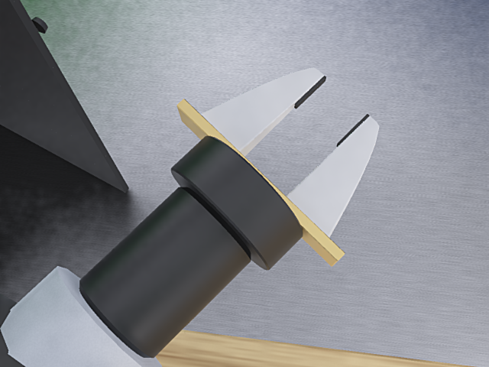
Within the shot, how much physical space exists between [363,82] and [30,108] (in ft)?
2.526

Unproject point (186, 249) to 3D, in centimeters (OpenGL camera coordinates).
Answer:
(-2.8, -3.2, -28.8)

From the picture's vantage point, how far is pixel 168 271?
286 millimetres

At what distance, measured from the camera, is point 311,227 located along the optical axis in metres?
0.305

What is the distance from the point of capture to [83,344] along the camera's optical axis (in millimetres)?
266

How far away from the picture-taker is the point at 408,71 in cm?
147.0

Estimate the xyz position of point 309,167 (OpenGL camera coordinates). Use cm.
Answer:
(14.8, 3.6, -137.7)

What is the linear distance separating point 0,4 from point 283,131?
2.421ft

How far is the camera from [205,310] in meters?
1.253

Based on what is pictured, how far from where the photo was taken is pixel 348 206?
4.362 feet

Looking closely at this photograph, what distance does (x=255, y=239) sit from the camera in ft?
0.942

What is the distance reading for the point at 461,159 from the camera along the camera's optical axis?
1.359 m

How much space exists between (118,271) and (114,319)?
0.076ft

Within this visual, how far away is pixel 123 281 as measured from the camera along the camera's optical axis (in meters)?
0.285

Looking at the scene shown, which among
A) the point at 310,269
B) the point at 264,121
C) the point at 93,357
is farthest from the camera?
the point at 310,269

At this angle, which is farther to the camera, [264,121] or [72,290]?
[264,121]

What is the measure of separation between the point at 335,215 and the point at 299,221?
20mm

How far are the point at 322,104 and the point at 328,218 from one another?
1.165 meters

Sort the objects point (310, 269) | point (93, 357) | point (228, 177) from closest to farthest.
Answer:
point (93, 357) → point (228, 177) → point (310, 269)

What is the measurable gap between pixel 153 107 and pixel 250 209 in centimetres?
123.2

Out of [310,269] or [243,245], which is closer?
[243,245]

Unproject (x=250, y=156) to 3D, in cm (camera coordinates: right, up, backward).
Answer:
(1.3, 6.3, -140.1)

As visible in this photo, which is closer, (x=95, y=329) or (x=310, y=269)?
(x=95, y=329)
